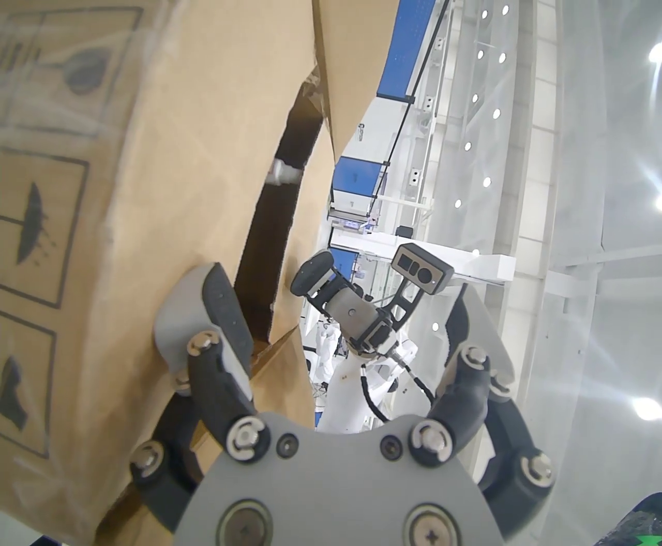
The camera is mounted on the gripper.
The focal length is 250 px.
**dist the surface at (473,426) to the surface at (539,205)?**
Approx. 558.7 cm.

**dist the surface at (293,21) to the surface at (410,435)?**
Approx. 18.2 cm.

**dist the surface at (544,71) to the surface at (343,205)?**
Approx. 452.3 cm.

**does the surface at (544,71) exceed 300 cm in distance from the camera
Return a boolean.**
True

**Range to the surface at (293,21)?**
Approx. 11.9 cm.

